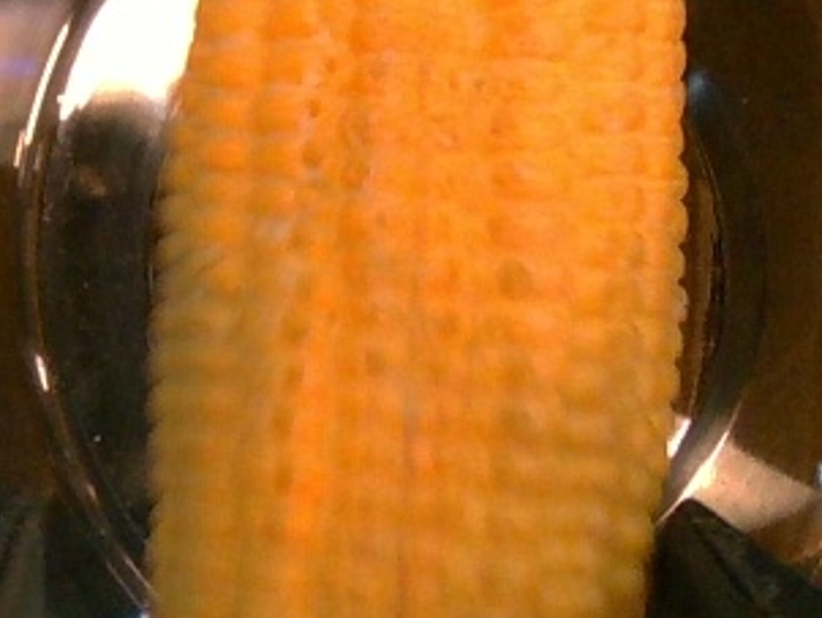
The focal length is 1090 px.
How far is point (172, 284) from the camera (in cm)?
8.7
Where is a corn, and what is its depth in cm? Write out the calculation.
Pixel: (417, 309)
Edge pixels: (162, 270), (679, 285)
Apparent size = sqrt((679 - 162)**2 + (285 - 270)**2) = 517 px
Real size ~ 4.1 cm
Distance from the camera = focal length * real size / apparent size = 1090 * 4.1 / 517 = 8.6 cm
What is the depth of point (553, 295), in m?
0.08
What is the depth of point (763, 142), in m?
0.18
